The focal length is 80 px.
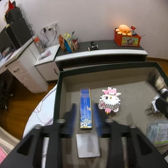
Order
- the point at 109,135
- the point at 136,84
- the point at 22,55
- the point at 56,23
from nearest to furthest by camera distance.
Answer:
the point at 109,135 < the point at 136,84 < the point at 22,55 < the point at 56,23

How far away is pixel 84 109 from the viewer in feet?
0.353

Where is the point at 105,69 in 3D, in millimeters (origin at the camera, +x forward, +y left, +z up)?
(180, -51, 35)

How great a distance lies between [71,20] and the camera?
2.507ft

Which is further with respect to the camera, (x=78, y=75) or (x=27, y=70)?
(x=27, y=70)

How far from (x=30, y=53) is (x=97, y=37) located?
0.922 meters

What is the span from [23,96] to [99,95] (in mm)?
1513

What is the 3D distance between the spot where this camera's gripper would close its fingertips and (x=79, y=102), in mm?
51

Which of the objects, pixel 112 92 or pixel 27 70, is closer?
pixel 112 92

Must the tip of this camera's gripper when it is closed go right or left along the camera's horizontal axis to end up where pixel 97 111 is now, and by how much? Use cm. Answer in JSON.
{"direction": "right", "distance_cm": 1.8}

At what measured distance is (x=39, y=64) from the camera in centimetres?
85.9

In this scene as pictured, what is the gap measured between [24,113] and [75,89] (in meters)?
1.279

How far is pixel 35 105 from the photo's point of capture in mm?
1017

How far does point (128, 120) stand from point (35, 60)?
1.130 metres

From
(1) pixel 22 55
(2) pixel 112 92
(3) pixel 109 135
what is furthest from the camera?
(1) pixel 22 55

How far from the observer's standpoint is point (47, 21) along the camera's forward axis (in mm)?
729

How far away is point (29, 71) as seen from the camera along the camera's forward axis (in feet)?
2.554

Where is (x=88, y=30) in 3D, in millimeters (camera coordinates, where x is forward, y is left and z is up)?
(889, -61, 719)

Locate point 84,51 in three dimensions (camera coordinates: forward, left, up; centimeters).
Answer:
(86.1, -0.2, 36.5)

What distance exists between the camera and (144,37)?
85.9 cm

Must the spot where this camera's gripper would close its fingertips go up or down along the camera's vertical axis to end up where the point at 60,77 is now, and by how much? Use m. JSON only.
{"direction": "up", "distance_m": 0.051}

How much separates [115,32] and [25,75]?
4.201 ft

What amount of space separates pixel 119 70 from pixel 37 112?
0.247m

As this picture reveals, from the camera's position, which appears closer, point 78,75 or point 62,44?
point 78,75

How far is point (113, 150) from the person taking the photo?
0.041 metres

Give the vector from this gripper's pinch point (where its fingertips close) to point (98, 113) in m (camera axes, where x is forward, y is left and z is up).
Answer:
(-0.038, -0.018, 0.001)

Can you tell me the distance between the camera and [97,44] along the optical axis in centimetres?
92.6
